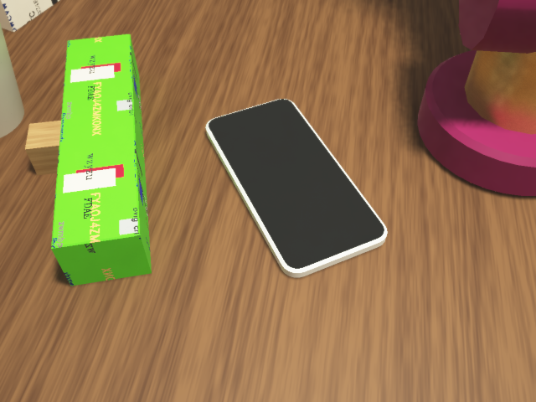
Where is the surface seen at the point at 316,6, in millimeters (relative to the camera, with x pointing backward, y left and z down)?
(-519, -46, -185)

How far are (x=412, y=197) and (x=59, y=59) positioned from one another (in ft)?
1.033

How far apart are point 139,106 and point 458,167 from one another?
0.765ft

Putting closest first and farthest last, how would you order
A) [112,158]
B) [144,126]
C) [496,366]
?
1. [496,366]
2. [112,158]
3. [144,126]

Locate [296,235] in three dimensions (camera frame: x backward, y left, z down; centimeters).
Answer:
(-33.5, -1.8, 2.1)

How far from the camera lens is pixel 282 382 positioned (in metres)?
0.284

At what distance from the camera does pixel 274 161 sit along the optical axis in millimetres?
376

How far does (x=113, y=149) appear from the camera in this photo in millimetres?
339

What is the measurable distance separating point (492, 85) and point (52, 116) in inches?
12.42

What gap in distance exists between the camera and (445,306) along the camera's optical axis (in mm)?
313

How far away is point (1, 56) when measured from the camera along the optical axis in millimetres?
370

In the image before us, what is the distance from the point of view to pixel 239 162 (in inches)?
14.76

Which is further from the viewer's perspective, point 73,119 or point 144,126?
point 144,126

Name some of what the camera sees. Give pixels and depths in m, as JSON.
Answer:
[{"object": "box", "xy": [101, 166], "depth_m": 0.330}, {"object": "cube", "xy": [43, 146], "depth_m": 0.361}]

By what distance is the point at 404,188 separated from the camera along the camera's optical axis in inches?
14.60

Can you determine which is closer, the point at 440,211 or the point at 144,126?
the point at 440,211

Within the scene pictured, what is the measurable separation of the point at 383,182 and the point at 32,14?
35.8cm

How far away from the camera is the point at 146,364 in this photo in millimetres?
291
